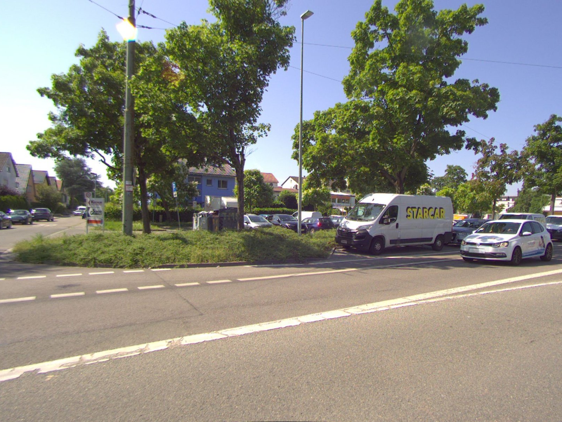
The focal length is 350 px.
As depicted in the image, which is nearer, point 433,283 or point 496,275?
point 433,283

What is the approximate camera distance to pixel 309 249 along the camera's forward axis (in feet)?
40.7

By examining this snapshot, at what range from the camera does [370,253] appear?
13.6m

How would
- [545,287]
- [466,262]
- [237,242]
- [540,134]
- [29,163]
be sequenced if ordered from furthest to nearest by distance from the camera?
[29,163] > [540,134] > [237,242] > [466,262] > [545,287]

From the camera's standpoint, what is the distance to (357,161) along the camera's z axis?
20.9 metres

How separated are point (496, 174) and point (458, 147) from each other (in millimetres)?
5517

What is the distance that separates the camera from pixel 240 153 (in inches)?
549

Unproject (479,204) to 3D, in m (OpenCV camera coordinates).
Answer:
(41.35, -1.23, 71.29)

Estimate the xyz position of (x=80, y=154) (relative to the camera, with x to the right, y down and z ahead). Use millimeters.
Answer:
(-9317, -2528, 16197)

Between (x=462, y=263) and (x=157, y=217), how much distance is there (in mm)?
36081

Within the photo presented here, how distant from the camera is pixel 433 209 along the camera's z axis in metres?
15.9

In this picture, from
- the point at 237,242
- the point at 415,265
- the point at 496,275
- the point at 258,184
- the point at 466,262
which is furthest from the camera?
the point at 258,184

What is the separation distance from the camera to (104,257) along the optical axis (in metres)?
9.78

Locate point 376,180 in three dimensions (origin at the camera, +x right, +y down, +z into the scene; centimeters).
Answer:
(541, -166, 1955)

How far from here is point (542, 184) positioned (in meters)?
29.8

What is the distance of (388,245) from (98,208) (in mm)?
13415

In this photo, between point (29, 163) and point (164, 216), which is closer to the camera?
point (164, 216)

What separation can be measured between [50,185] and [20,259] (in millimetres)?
73898

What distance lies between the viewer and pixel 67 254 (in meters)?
9.88

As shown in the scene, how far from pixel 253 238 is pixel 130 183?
178 inches

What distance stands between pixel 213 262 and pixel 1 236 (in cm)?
1421

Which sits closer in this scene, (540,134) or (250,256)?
(250,256)

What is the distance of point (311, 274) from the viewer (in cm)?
833
